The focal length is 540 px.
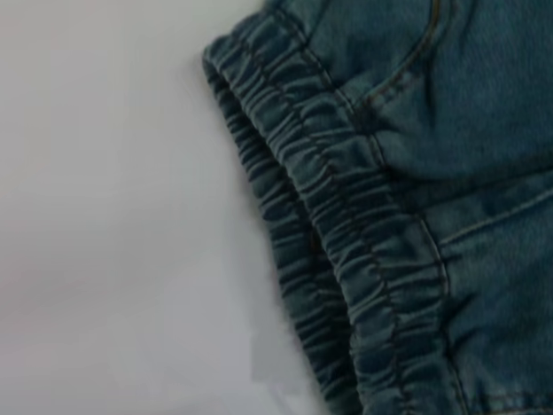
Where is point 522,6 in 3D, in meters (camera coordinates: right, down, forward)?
(0.107, -0.088, 0.239)

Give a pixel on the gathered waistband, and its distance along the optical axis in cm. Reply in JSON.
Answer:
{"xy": [348, 223], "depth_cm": 22.2}

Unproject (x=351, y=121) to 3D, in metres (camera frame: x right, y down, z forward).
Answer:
(0.032, -0.037, 0.233)

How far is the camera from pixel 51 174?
24.4 centimetres

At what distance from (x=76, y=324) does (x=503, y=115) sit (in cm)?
20.2

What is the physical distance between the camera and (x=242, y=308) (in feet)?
0.74

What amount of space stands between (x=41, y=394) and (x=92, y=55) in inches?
5.97

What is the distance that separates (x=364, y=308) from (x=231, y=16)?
0.14m

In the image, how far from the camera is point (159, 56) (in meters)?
0.25

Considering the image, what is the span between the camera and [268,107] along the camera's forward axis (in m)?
0.23

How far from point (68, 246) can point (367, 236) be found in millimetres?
129

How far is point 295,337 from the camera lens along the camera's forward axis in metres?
0.22

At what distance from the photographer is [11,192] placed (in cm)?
24.4

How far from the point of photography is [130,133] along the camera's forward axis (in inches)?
9.60

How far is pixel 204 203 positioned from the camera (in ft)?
0.77
